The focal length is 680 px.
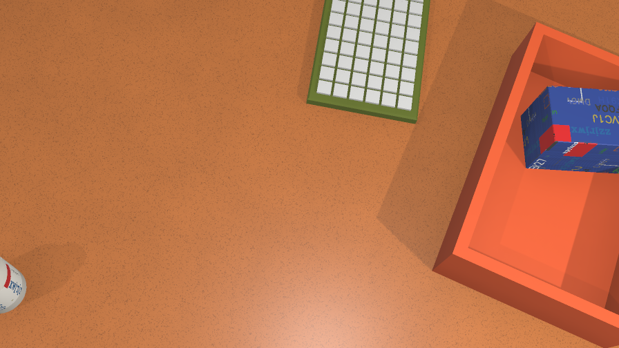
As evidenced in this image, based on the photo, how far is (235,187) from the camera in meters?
0.745

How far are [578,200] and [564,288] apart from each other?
10.7 centimetres

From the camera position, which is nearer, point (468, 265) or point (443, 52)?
point (468, 265)

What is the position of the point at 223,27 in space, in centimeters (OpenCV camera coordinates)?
(-10.4, -17.6, 81.6)

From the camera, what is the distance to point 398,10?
832 millimetres

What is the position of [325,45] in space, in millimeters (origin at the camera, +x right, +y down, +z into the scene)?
(18, -152, 801)

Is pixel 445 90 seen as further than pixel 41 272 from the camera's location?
Yes

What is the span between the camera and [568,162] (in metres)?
0.766

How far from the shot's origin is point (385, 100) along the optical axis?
30.83 inches

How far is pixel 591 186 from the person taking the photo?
2.578 ft

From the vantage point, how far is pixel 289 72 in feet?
2.635

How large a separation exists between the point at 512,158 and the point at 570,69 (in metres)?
0.129

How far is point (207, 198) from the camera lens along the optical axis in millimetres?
737

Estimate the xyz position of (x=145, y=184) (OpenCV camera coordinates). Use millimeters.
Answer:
(-178, 12, 735)

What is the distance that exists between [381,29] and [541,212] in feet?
0.934

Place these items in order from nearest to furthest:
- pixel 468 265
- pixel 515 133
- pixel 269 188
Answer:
1. pixel 468 265
2. pixel 269 188
3. pixel 515 133

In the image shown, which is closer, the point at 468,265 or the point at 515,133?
the point at 468,265

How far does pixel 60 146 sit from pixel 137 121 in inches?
3.40

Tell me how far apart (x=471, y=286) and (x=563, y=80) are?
0.289 metres

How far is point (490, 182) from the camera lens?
69.5 centimetres

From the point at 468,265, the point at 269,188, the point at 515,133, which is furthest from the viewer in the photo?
the point at 515,133

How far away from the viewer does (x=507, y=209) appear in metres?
0.765

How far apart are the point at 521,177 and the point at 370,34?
24.5 centimetres
